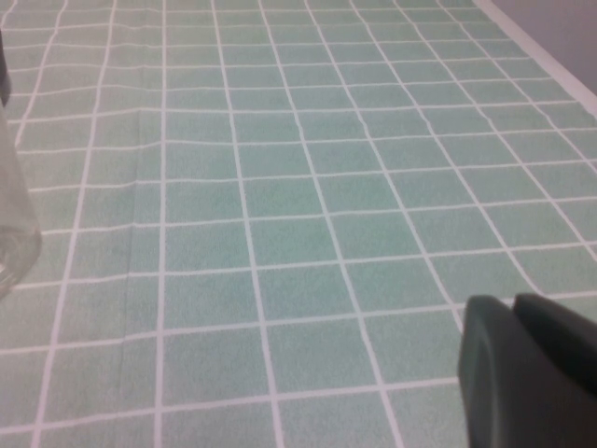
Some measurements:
What's the z-distance of the surface at x=462, y=28 from the camera in inches? No need to be exact.
I'd say 21 inches.
State how much farther from the camera the surface at x=69, y=128 is than the surface at x=86, y=273. I need it in inches. No need to be exact.
By about 4 inches.
What's the camera's distance to the surface at x=531, y=351 in inches? No need to be exact.
Depth: 4 inches.
How far into the scene is the surface at x=404, y=15, counting from the camera in inches? No need to be exact.
About 22 inches from the camera.
Tell me how far into the scene the surface at x=423, y=230 sits, measured from the camera. I need it in inches. No need to be exact.
I'd say 13 inches.
What distance is the surface at x=574, y=169 from the camera at in inches? No need to be exact.
About 15 inches.
